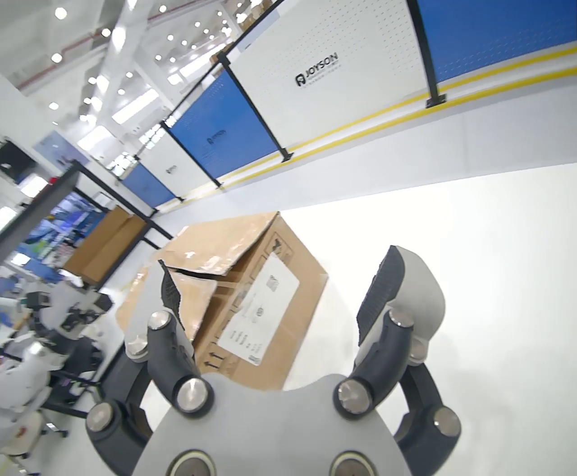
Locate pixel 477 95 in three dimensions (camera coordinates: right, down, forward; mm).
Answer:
(1295, -944, 1380)

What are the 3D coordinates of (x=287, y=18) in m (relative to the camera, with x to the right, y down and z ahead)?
(0.010, -1.667, 1.589)

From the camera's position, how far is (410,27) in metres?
1.427

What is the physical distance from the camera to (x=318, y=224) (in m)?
0.493

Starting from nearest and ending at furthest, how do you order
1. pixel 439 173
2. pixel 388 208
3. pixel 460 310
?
pixel 460 310
pixel 388 208
pixel 439 173

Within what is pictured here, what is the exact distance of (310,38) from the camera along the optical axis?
165.5cm

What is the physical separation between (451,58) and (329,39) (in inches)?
35.65

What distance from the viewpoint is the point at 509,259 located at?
0.249 m

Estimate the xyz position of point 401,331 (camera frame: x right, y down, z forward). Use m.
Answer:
(0.037, 0.031, 0.070)

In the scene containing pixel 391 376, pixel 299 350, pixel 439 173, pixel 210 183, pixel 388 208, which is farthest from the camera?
pixel 210 183

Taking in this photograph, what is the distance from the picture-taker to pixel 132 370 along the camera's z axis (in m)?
0.075

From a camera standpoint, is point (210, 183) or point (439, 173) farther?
point (210, 183)

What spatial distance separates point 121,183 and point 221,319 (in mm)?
3792

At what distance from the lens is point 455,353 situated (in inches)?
8.94

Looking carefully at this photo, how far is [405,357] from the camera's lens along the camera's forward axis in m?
0.066

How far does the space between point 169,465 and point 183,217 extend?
9.900 ft

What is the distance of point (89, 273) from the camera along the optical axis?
0.745 m

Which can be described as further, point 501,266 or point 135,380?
point 501,266

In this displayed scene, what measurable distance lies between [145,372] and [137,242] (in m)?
0.954

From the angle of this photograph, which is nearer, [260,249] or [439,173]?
[260,249]

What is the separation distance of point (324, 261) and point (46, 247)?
4.004 m

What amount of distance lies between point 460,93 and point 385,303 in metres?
2.135

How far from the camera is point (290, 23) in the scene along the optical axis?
5.284 feet
